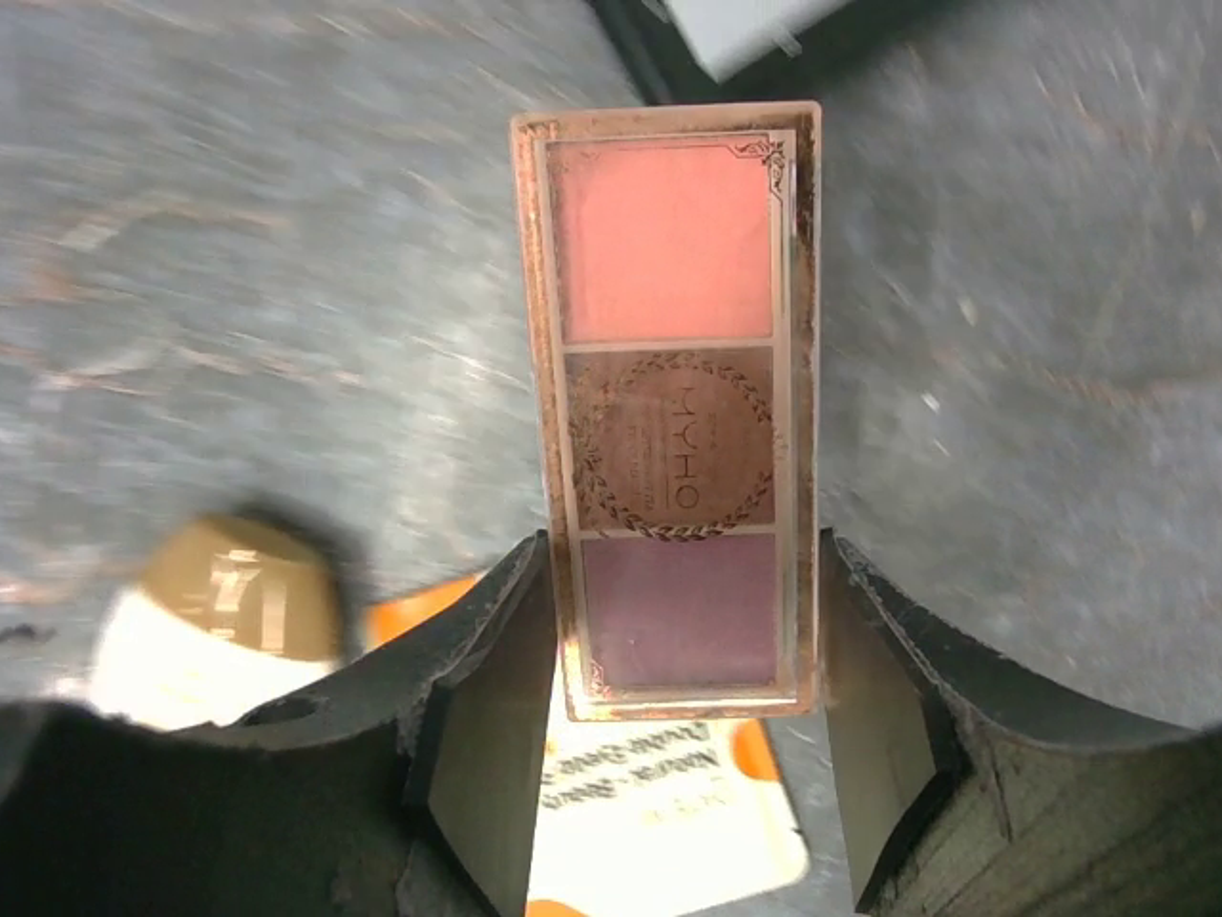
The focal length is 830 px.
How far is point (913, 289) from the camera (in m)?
0.205
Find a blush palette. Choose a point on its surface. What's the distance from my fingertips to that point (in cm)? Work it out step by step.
Where the fingertips would meet: pixel (689, 554), depth: about 15.0 cm
Blush palette: pixel (665, 191), depth: about 12.4 cm
Ahead = object depth - fingertip depth = 12.4 - 15.0 = -2.6 cm
Right of the fingertips: about -0.3 cm
Down from the fingertips: about -5.7 cm
Distance = sqrt(ahead^2 + right^2 + down^2) = sqrt((-2.6)^2 + (-0.3)^2 + (-5.7)^2) = 6.3 cm
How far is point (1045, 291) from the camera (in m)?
0.203
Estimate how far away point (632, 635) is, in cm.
14.4
